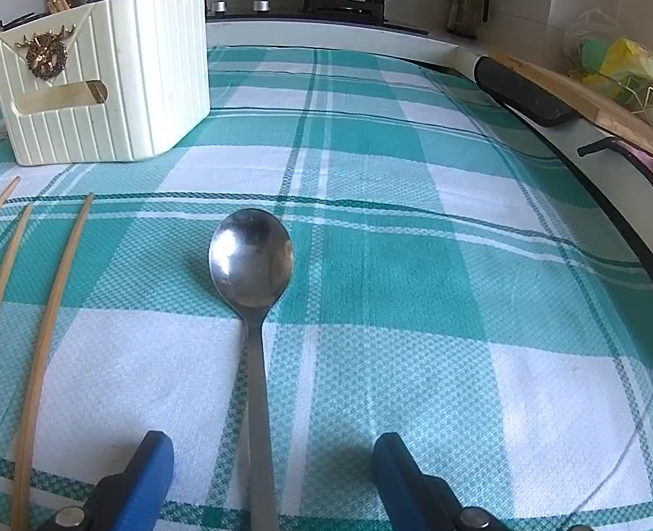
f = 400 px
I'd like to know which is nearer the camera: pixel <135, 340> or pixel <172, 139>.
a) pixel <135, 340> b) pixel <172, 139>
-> a
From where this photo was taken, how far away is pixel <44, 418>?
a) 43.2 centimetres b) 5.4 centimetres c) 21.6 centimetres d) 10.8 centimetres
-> d
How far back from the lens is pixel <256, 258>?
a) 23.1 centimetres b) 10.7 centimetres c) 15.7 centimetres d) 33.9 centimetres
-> c
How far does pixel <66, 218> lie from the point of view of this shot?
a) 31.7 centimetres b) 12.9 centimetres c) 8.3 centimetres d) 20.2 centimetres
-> d
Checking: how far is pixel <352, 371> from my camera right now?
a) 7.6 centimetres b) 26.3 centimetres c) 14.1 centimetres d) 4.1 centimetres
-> c
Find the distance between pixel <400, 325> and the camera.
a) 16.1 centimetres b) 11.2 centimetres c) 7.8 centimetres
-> a
